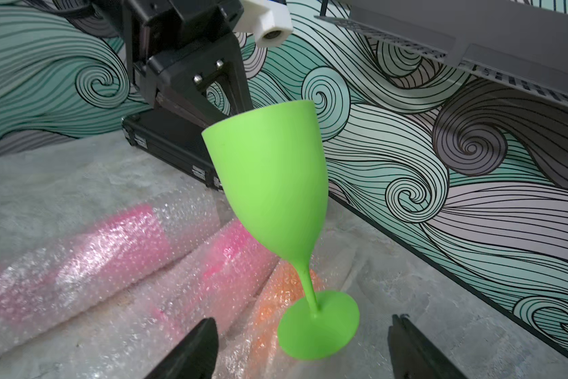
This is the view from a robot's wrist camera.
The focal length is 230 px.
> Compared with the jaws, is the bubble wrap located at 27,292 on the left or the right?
Looks like left.
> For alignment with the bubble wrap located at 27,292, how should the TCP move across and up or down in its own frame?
Move the gripper 30.0 cm left and 10.9 cm down.
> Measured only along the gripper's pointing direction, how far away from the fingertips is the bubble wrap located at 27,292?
Around 11.9 cm forward.
